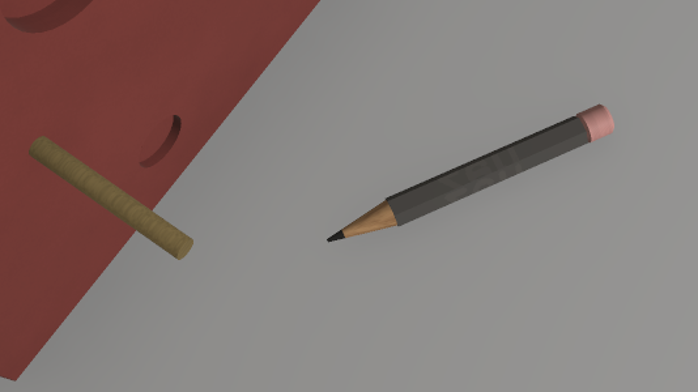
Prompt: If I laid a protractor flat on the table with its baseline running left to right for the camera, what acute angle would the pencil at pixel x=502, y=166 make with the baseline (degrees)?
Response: About 23 degrees

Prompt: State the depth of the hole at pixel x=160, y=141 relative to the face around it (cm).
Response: About 0.3 cm

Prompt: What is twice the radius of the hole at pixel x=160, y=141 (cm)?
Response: About 1.8 cm

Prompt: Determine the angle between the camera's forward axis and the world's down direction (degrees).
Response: About 18 degrees

